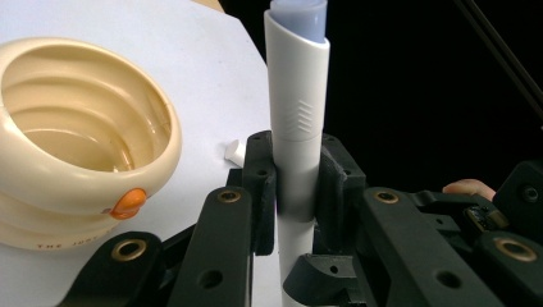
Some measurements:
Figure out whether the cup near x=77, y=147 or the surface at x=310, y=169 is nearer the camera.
The surface at x=310, y=169, by the look of it.
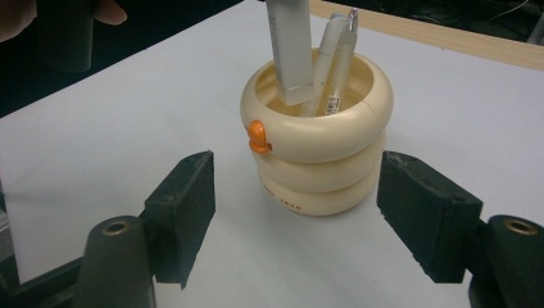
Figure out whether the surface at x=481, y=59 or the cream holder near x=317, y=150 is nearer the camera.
The cream holder near x=317, y=150, by the look of it.
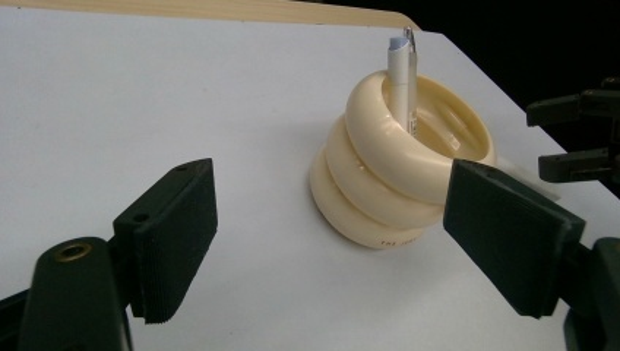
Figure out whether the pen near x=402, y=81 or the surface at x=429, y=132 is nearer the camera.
The pen near x=402, y=81, by the look of it.
